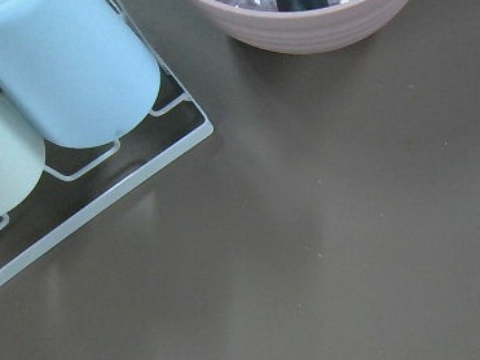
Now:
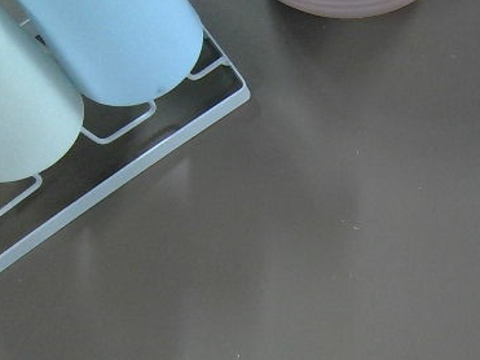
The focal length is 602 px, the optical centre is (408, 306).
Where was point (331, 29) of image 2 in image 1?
[292, 62]
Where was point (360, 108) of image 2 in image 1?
[321, 138]
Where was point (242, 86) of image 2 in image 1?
[205, 120]
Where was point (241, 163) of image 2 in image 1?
[206, 195]
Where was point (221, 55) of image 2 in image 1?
[183, 91]
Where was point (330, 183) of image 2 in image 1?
[293, 212]
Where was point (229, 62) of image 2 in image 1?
[191, 98]
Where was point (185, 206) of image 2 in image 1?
[152, 238]
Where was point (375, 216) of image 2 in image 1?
[338, 244]
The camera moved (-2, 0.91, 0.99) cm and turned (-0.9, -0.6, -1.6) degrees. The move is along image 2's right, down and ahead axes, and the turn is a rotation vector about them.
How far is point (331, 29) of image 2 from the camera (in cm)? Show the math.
In image 1: (292, 62)
Lens distortion: small
With the camera's turn undone = (292, 62) rotated by (0.9, 0.6, 1.6) degrees = (305, 48)
Parallax in x = 305 - 331 = -26 px
Pixels from centre = 305 - 408 = -103 px
Depth = (focal length · move right - pixels from centre · move ahead) / parallax = (602 · (-2) - (-103) · 0.99) / (-26) = (-1204 - (-101.97)) / (-26) = -1102.03 / (-26) = 42.4 cm
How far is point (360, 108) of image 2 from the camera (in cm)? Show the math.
In image 1: (321, 138)
Lens distortion: small
With the camera's turn undone = (321, 138) rotated by (0.9, 0.6, 1.6) degrees = (332, 126)
Parallax in x = 332 - 360 = -28 px
Pixels from centre = 332 - 408 = -76 px
Depth = (focal length · move right - pixels from centre · move ahead) / parallax = (602 · (-2) - (-76) · 0.99) / (-28) = (-1204 - (-75.24)) / (-28) = -1128.76 / (-28) = 40.3 cm
